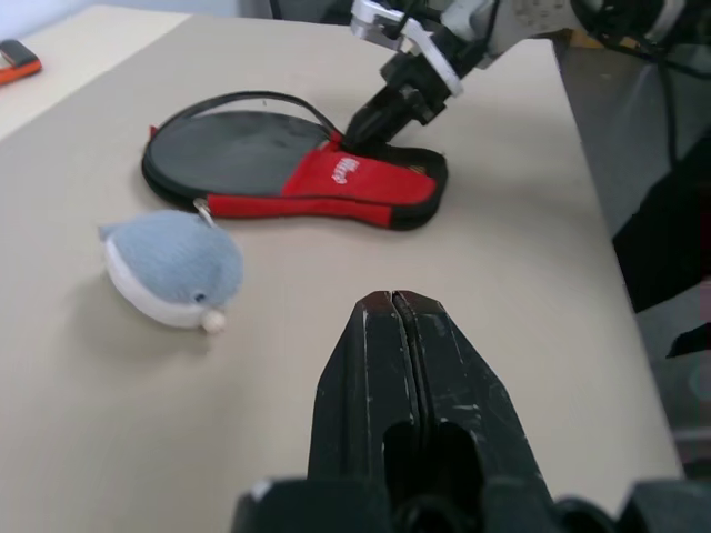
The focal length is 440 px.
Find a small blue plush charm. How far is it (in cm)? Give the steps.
Pixel: (173, 263)
Endpoints: (117, 287), (242, 259)
Size in the image = √((242 - 117)² + (287 - 259)²) = 128 px
Actual size ≈ 6.6 cm
Depth = focal length · actual size / size in the image = 440 · 6.6 / 128 = 22.7 cm
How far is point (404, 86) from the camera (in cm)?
34.4
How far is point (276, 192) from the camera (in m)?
0.34
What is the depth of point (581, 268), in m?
0.32
